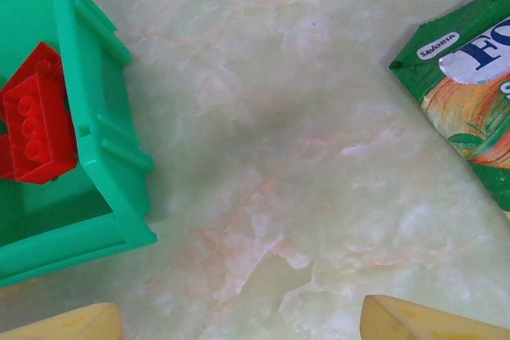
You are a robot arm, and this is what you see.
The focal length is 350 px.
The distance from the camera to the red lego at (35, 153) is 8.5 inches.
